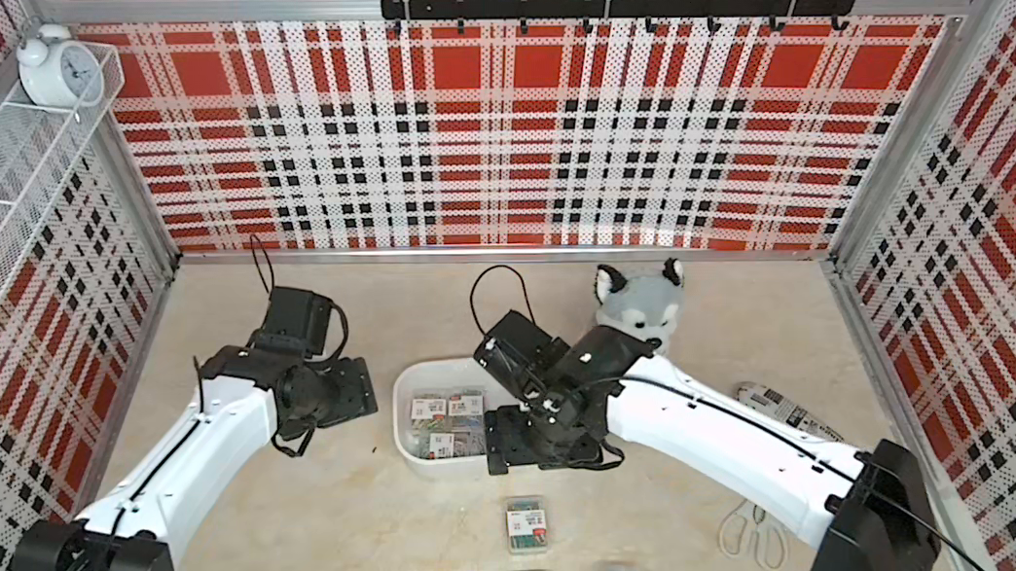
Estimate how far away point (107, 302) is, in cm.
110.6
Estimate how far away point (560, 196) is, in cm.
122.2
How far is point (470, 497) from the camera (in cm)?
95.3
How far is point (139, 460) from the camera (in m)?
0.998
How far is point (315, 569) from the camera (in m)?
0.888
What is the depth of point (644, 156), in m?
1.153
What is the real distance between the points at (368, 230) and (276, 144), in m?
0.227
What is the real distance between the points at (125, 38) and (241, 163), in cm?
23.8
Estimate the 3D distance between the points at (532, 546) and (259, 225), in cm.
72.6
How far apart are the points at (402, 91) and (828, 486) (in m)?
0.805
